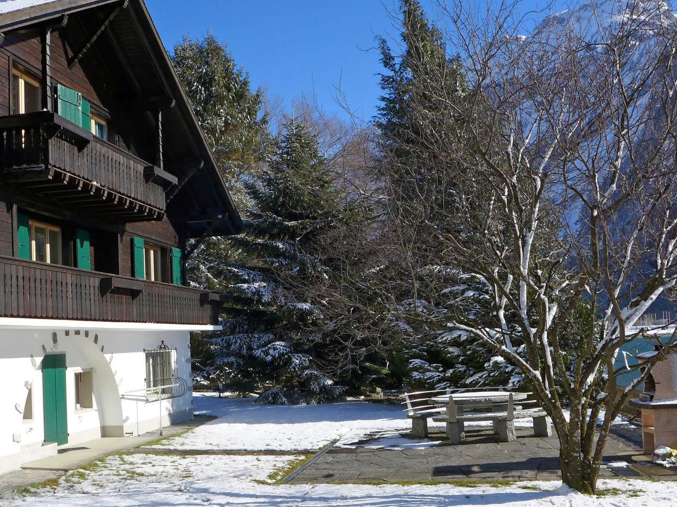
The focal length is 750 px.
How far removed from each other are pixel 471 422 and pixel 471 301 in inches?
249

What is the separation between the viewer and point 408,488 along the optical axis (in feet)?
33.7

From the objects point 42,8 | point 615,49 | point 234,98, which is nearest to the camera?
point 615,49

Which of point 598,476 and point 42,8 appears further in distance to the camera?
point 42,8

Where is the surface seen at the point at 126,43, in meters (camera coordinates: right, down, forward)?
(-4.97, -4.91, 17.74)

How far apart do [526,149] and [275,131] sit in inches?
1321

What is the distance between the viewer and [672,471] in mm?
11324

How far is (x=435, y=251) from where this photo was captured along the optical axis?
14.6 metres

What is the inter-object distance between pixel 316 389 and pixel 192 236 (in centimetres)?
615

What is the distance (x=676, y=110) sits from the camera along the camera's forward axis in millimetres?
10272

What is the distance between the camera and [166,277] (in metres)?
20.5

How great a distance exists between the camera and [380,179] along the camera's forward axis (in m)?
17.0

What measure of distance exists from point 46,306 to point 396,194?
6790 mm

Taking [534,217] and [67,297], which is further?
[67,297]

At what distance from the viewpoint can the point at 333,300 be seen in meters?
18.0

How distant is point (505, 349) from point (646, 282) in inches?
76.6

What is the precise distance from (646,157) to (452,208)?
196 inches

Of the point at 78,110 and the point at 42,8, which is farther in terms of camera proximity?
the point at 78,110

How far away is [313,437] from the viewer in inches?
650

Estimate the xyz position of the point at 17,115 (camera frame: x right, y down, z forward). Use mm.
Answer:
(-5610, -2402, 13032)

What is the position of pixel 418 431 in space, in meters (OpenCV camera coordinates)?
(1.71, 3.82, 15.82)

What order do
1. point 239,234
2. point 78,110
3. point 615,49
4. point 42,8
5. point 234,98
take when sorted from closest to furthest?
point 615,49 < point 42,8 < point 78,110 < point 239,234 < point 234,98

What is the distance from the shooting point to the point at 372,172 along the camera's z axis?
14755 millimetres
